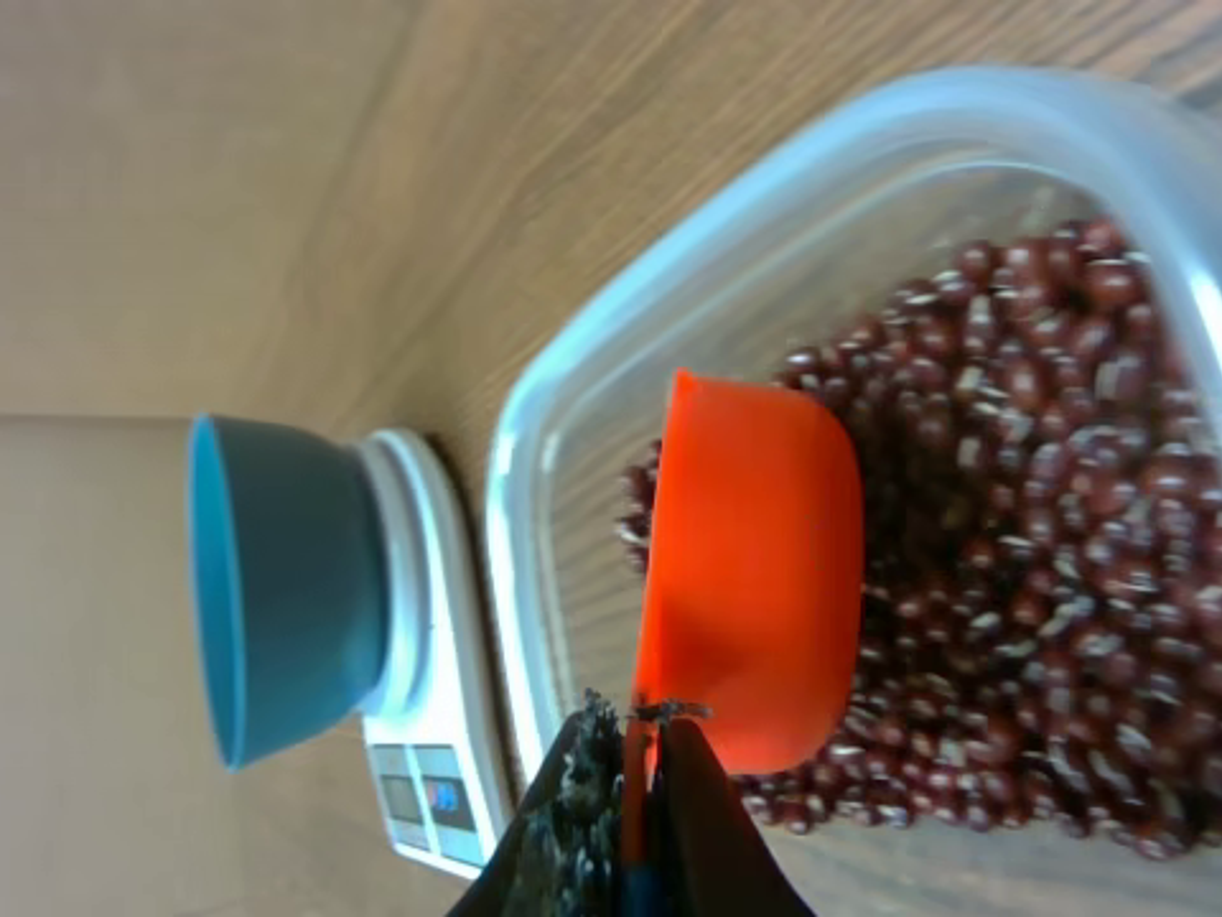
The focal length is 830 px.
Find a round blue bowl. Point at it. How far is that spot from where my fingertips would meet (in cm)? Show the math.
Where the fingertips would meet: at (653, 759), depth ≈ 9.5 cm
Round blue bowl: at (281, 497), depth ≈ 34.3 cm
Ahead = object depth − fingertip depth = 34.3 − 9.5 = 24.8 cm
Right of the fingertips ≈ -15.6 cm
Down from the fingertips ≈ -1.7 cm
Total distance = √(ahead² + right² + down²) = √(24.8² + (-15.6)² + (-1.7)²) = 29.3 cm
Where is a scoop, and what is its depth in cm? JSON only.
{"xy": [749, 627], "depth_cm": 11.8}
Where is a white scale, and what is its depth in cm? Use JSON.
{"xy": [426, 709], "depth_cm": 38.5}
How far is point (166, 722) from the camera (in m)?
1.028
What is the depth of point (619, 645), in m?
0.193
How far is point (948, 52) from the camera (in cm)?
17.3
